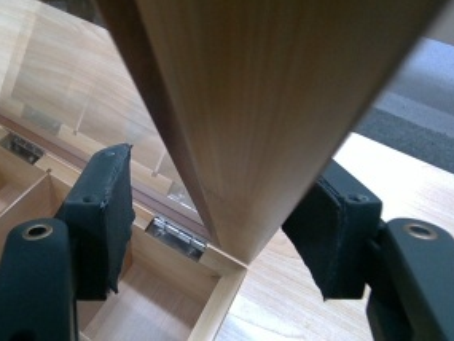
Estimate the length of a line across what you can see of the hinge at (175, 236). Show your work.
Physical size ≈ 3.7 cm
Opposite edges: (151, 223), (203, 252)
Size in pixels = √((203 - 151)² + (252 - 223)²) = 60 px
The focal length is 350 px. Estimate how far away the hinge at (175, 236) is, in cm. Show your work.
Depth = focal length × physical size / size in pixels = 350 × 3.7 / 60 = 21.6 cm
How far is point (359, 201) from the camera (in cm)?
7.0
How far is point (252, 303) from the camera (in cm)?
26.5
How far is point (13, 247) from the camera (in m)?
0.062
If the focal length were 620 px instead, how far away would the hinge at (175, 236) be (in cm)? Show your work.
Depth = focal length × physical size / size in pixels = 620 × 3.7 / 60 = 38.2 cm
